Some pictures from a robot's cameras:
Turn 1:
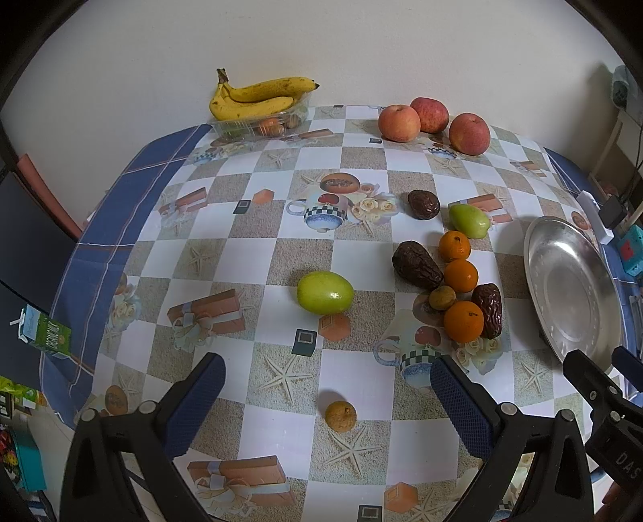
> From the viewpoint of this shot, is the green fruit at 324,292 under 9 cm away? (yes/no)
No.
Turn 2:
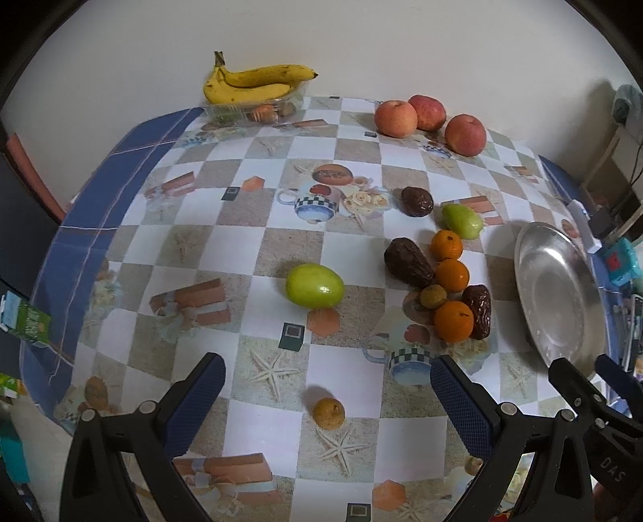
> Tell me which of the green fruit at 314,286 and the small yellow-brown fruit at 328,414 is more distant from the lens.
The green fruit.
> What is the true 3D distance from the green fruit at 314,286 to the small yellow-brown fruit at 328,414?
Approximately 10.4 cm.
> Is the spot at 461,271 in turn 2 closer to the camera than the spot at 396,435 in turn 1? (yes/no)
No.
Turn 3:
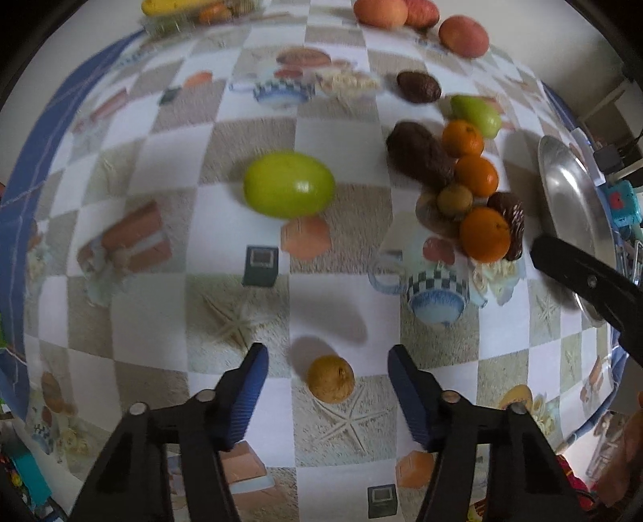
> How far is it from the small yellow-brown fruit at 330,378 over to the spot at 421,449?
Approximately 9.7 cm.
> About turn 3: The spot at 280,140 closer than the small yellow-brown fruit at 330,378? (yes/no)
No.
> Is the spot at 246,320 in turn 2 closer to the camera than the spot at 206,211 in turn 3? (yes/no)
No.
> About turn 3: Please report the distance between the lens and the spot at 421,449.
Approximately 13.6 cm.
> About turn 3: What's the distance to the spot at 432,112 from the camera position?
Approximately 17.5 cm.
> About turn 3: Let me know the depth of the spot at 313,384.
Approximately 12.1 cm.
